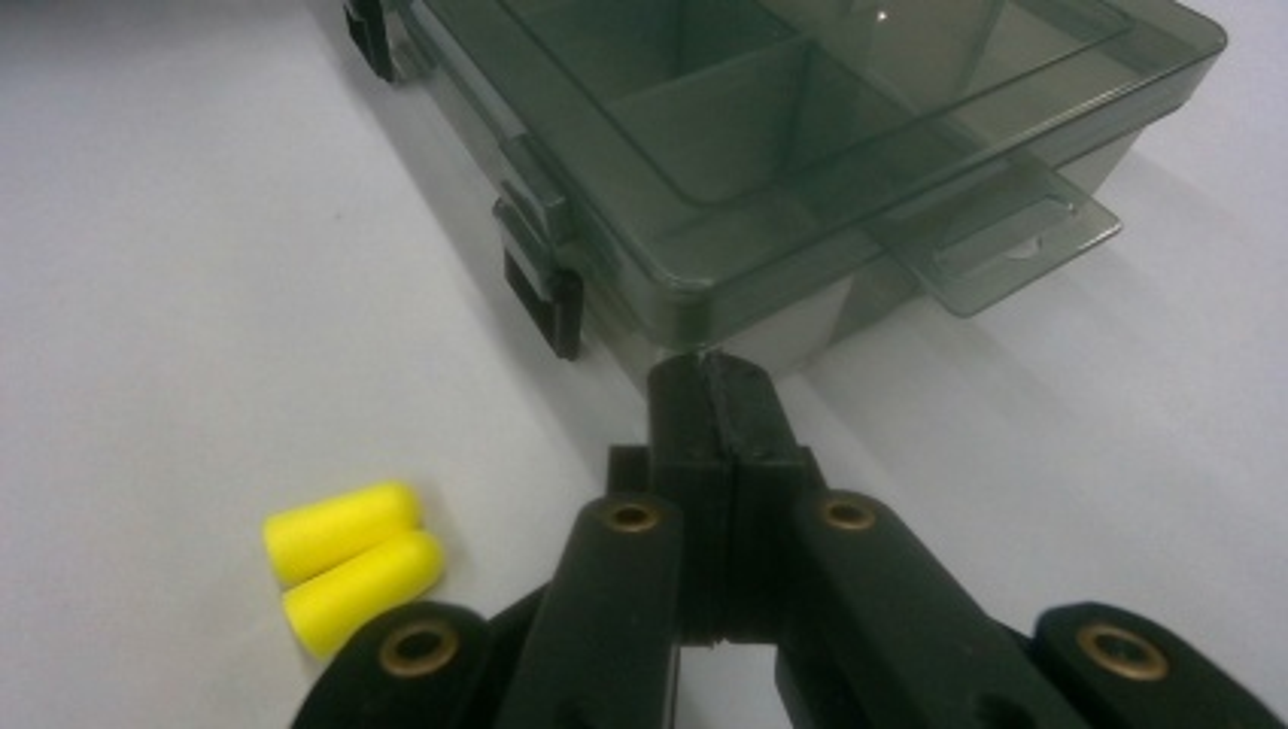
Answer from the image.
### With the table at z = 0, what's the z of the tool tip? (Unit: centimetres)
2.3cm

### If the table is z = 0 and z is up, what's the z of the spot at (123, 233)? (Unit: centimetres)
0.0cm

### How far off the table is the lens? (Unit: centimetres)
12.0cm

